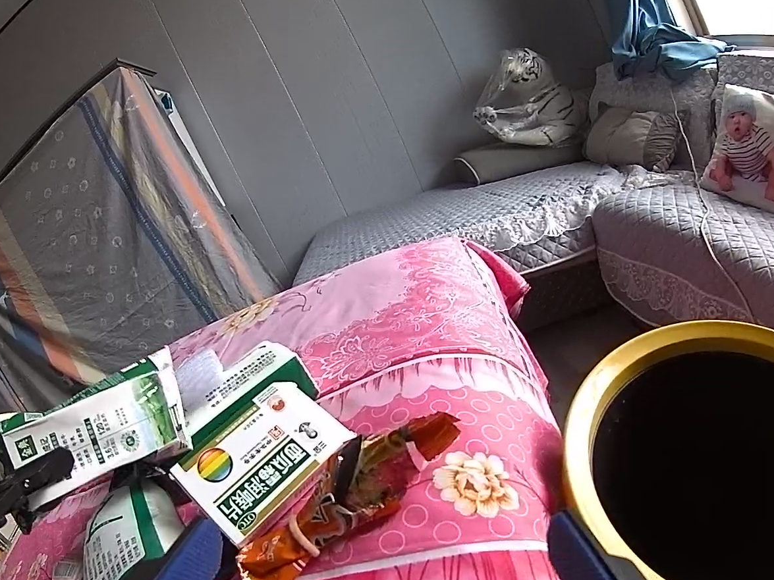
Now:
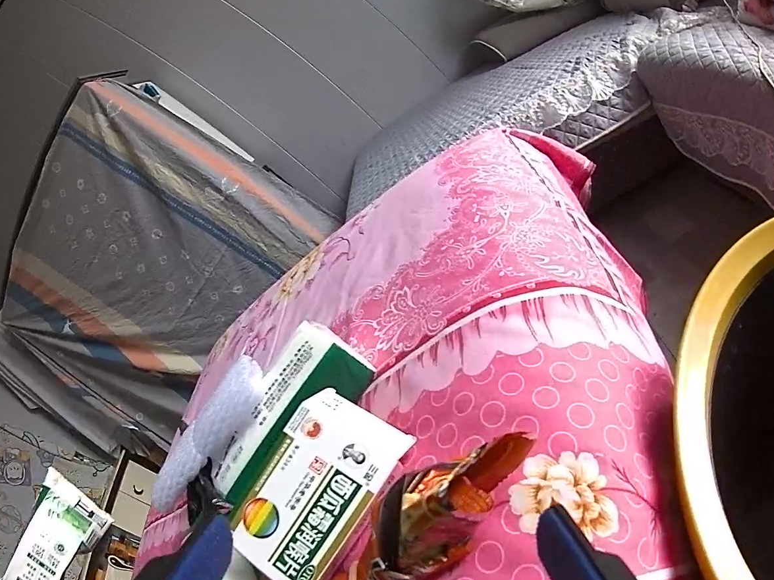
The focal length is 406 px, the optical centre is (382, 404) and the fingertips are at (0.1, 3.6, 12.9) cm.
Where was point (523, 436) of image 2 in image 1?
[454, 423]
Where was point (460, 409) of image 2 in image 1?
[396, 419]
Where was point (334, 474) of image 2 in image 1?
[289, 442]
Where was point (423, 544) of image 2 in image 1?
[373, 481]
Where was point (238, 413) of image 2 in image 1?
[196, 390]
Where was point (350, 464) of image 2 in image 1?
[304, 437]
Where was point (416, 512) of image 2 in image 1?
[376, 447]
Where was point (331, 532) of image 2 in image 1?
[276, 488]
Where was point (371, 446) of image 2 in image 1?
[322, 428]
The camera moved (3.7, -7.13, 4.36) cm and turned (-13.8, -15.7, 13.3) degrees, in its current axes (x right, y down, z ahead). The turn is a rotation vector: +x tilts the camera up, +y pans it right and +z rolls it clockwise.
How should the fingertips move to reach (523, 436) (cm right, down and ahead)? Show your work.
Same point in image 1: (454, 423)
Lens distortion: small
Without the rotation = (454, 423) rotated by (13.8, 15.7, -13.3) degrees = (571, 288)
Parallax in y = 288 − 436 = -148 px
Pixels from centre = 288 − 404 = -116 px
Depth = (focal length × move down − pixels from centre × move ahead) ÷ parallax = (406 × (-7.13) − (-116) × 4.36) ÷ (-148) = (-2894.78 − (-505.76)) ÷ (-148) = -2389.02 ÷ (-148) = 16.1 cm
Right of the camera ≈ 5.8 cm
Down from the camera ≈ 1.3 cm
From the fingertips = (right, down, depth) − fingertips = (5.8, 1.3, 16.1) − (0.1, 3.6, 12.9) = (5.7, -2.3, 3.2) cm
Would closing now pinch that exact spot? no
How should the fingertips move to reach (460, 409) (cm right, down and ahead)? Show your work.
Same point in image 1: (396, 419)
Lens distortion: small
Without the rotation = (396, 419) rotated by (13.8, 15.7, -13.3) degrees = (504, 301)
Parallax in y = 301 − 409 = -108 px
Pixels from centre = 301 − 404 = -103 px
Depth = (focal length × move down − pixels from centre × move ahead) ÷ parallax = (406 × (-7.13) − (-103) × 4.36) ÷ (-108) = (-2894.78 − (-449.08)) ÷ (-108) = -2445.7 ÷ (-108) = 22.6 cm
Right of the camera = (x − centre x) × depth ÷ focal length = (460 − 382) × 22.6 ÷ 406 = 4.3 cm
Down from the camera = (y − centre y) × depth ÷ focal length = (409 − 404) × 22.6 ÷ 406 = 0.3 cm
From the fingertips = (right, down, depth) − fingertips = (4.3, 0.3, 22.6) − (0.1, 3.6, 12.9) = (4.2, -3.3, 9.7) cm
Would closing now pinch that exact spot? no
